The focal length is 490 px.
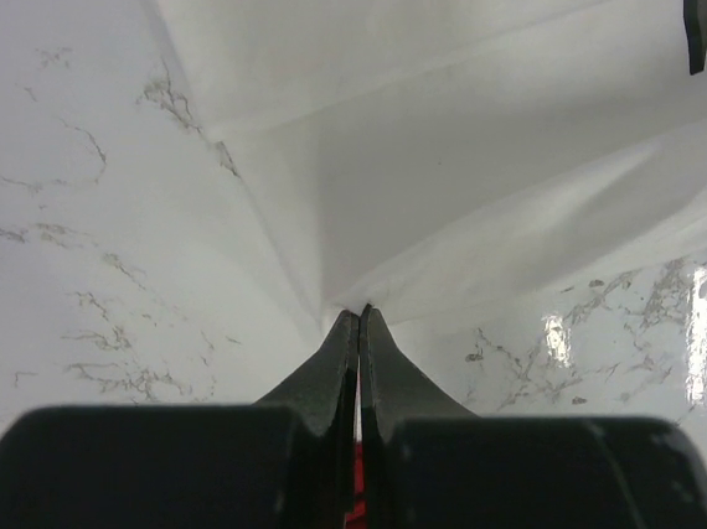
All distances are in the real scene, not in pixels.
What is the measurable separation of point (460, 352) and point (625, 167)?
0.131 m

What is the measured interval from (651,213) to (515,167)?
78mm

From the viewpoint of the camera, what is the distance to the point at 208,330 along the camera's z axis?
260mm

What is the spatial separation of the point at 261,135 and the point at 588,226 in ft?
0.546

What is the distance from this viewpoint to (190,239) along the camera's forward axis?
0.233 metres

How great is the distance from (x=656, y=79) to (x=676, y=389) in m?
0.208

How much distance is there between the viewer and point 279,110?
20.7 centimetres

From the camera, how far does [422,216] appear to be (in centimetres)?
23.6

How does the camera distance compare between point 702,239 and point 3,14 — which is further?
point 702,239

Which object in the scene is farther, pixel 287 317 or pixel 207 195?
pixel 287 317

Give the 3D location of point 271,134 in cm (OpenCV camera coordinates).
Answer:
(-3.6, -5.7, 21.2)

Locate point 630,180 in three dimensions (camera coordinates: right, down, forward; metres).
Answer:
(0.136, -0.041, 0.233)

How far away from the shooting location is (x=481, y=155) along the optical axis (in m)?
0.223

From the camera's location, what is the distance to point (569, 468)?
0.103ft

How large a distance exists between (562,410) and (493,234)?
0.480 feet

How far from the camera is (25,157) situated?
8.19 inches

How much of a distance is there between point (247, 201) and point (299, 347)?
0.089 meters

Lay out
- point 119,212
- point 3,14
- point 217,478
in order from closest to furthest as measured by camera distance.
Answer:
point 217,478 → point 3,14 → point 119,212

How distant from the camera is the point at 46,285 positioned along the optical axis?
0.784 feet

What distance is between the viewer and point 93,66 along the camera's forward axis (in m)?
0.193

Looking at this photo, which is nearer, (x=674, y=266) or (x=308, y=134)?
(x=308, y=134)

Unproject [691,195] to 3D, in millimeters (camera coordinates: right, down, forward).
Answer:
(170, -35, 238)

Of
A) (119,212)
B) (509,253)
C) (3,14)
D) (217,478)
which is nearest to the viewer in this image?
(217,478)
